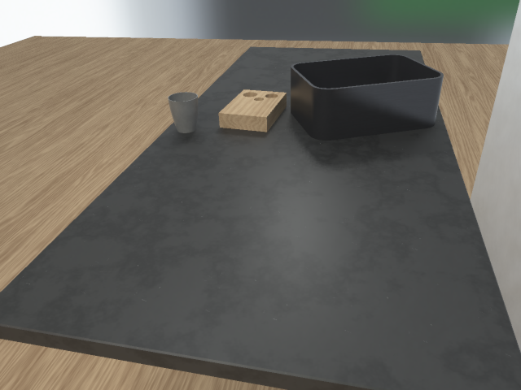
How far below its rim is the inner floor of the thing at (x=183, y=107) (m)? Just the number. 0.079
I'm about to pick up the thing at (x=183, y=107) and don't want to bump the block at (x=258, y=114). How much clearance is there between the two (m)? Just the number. 0.049
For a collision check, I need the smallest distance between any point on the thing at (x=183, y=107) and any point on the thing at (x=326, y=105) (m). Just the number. 0.240
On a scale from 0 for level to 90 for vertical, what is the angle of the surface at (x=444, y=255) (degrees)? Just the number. 0
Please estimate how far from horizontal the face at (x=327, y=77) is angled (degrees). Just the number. 90
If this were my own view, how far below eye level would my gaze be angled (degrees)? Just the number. 31
